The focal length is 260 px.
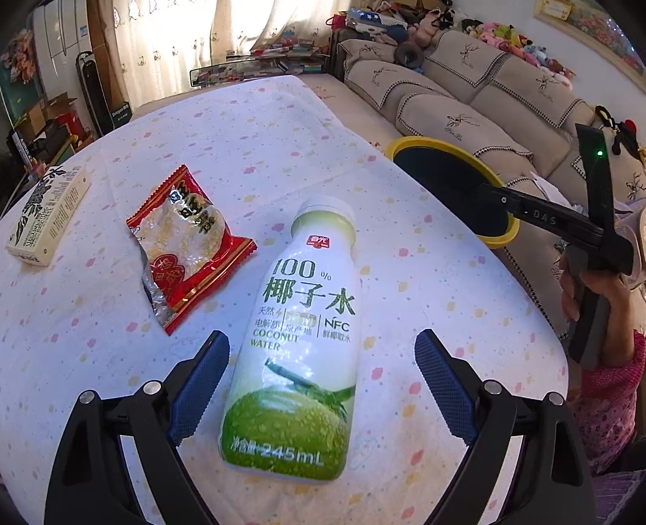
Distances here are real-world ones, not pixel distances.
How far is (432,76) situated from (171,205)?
7.219ft

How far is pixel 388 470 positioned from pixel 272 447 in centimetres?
9.0

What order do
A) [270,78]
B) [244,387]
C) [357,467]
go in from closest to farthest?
[244,387], [357,467], [270,78]

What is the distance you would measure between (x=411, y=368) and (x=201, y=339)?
0.430ft

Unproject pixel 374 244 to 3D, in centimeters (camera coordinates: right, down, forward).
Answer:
(3.9, -1.4, 19.2)

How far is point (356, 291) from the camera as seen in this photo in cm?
12.3

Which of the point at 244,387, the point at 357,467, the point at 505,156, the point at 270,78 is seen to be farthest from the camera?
the point at 505,156

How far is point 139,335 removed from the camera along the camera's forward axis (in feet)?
0.435

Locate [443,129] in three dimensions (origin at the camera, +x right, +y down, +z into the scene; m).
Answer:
(0.584, -0.646, 1.026)

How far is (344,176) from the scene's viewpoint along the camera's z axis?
0.759 feet

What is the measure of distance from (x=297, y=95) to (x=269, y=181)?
19.7 cm

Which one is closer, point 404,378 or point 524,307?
point 404,378

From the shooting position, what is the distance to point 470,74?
1.226m

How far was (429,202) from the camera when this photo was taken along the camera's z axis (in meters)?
0.228

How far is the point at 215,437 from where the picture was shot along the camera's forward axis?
4.30 inches

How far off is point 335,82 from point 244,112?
207.7cm

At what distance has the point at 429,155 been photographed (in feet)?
1.353

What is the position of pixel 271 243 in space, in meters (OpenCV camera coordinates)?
(-0.037, -0.014, 0.182)

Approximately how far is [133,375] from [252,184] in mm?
179

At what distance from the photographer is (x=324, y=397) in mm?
83

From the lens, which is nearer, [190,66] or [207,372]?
[207,372]

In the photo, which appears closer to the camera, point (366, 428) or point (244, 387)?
point (244, 387)

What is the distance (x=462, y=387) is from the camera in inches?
2.68
